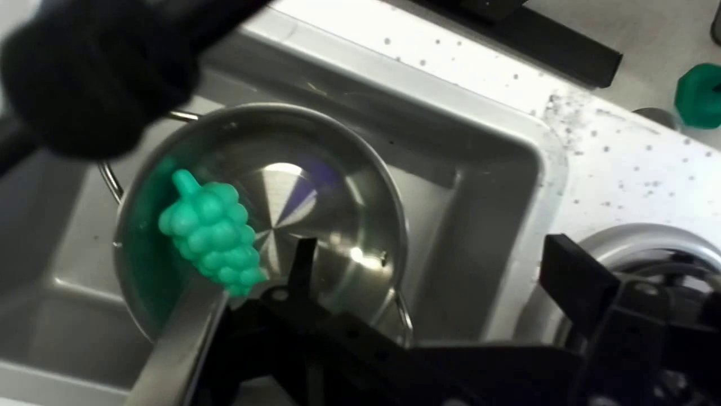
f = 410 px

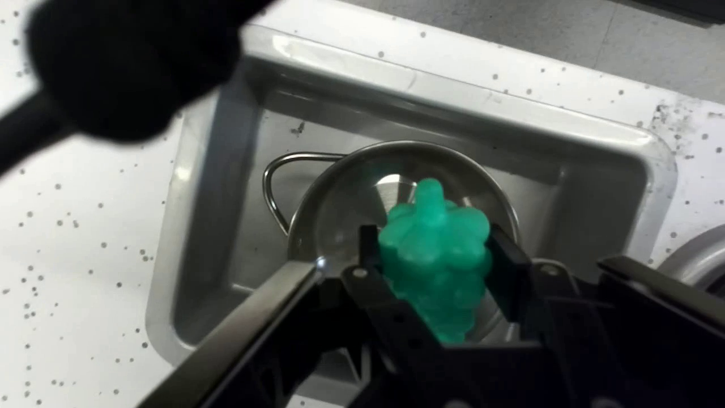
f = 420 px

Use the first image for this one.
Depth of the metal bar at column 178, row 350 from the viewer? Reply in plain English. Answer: The metal bar at column 178, row 350 lies at roughly 92 millimeters from the camera.
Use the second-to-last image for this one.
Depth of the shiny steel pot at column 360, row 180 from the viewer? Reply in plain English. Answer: The estimated depth of the shiny steel pot at column 360, row 180 from the camera is 191 millimeters.
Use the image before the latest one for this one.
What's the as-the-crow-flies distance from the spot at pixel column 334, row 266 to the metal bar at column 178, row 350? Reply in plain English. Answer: A straight line from the spot at pixel column 334, row 266 to the metal bar at column 178, row 350 would be 113 millimeters long.
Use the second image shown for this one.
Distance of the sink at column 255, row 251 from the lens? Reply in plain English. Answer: The sink at column 255, row 251 has a depth from the camera of 281 millimeters.
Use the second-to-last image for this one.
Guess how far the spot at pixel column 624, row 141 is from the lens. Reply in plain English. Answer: Looking through the camera, the spot at pixel column 624, row 141 is about 199 millimeters away.
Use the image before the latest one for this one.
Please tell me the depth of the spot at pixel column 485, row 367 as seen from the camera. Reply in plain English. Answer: The spot at pixel column 485, row 367 sits 89 millimeters from the camera.
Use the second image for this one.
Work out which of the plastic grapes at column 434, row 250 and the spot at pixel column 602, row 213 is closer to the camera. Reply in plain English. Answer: Between the plastic grapes at column 434, row 250 and the spot at pixel column 602, row 213, the one more in the foreground is the plastic grapes at column 434, row 250.
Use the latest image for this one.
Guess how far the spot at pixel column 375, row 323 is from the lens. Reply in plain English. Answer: The camera sees the spot at pixel column 375, row 323 at a depth of 95 millimeters.
